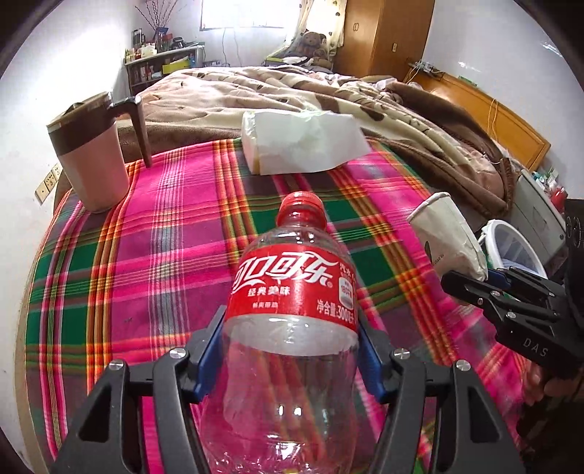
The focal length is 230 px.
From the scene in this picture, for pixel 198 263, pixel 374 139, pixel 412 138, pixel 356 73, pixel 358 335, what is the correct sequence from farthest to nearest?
pixel 356 73 → pixel 412 138 → pixel 374 139 → pixel 198 263 → pixel 358 335

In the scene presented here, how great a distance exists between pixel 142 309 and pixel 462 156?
0.94m

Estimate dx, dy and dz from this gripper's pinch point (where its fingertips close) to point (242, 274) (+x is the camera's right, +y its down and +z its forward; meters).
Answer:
(-0.021, -0.025, -0.030)

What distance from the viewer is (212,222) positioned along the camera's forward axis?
8.09 inches

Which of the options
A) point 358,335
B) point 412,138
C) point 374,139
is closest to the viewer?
point 358,335

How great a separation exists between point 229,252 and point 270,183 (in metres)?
0.10

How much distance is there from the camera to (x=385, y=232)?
0.22 m

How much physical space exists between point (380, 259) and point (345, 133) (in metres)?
0.15

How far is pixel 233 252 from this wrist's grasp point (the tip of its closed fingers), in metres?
0.08

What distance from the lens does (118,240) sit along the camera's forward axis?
0.18 meters

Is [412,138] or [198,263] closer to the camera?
[198,263]

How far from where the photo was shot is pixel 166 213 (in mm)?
205

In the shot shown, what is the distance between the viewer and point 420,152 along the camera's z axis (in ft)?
1.46

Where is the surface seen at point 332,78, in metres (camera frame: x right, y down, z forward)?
(0.288, -1.134, 1.133)

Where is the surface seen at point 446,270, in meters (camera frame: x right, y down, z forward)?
(0.121, 0.014, 0.142)

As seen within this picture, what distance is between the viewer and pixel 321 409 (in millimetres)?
62

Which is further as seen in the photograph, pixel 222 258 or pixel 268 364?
pixel 222 258

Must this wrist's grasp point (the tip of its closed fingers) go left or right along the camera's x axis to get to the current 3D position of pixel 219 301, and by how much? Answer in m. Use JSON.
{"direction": "left", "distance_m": 0.052}

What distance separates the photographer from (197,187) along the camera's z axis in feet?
0.76

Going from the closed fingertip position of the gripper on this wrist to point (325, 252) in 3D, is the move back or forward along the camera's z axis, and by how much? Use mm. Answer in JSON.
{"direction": "back", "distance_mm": 31}

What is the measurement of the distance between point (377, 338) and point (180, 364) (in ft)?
0.26

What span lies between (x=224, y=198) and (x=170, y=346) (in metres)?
0.16

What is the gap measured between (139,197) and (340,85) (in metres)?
1.27

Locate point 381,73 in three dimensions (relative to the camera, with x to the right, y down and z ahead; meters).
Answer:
(0.798, -1.545, 1.359)

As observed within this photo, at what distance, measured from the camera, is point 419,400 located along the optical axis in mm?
49

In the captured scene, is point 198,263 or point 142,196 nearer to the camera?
point 198,263

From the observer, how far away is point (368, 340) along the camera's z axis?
3.34 inches
